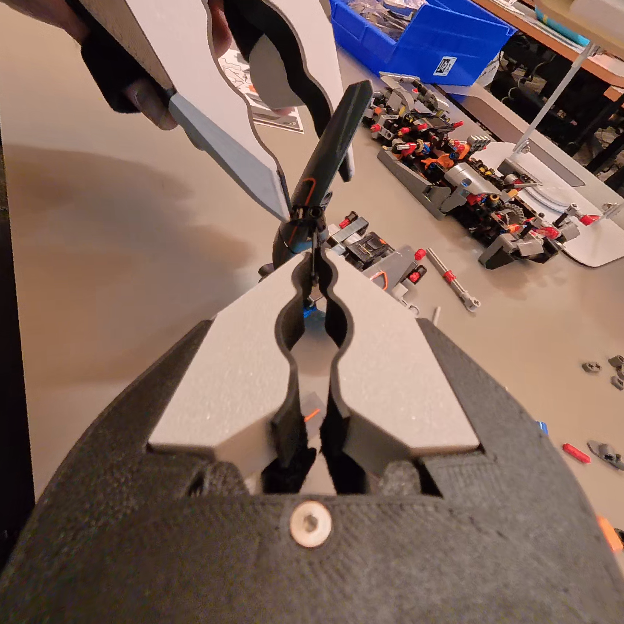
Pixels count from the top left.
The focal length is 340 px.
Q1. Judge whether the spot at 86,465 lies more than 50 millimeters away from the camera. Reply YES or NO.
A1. YES

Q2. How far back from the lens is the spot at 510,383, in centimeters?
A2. 23.4 centimeters

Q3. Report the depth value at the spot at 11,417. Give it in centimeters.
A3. 19.1 centimeters

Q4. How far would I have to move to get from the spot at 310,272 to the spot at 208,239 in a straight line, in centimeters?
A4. 12.4 centimeters

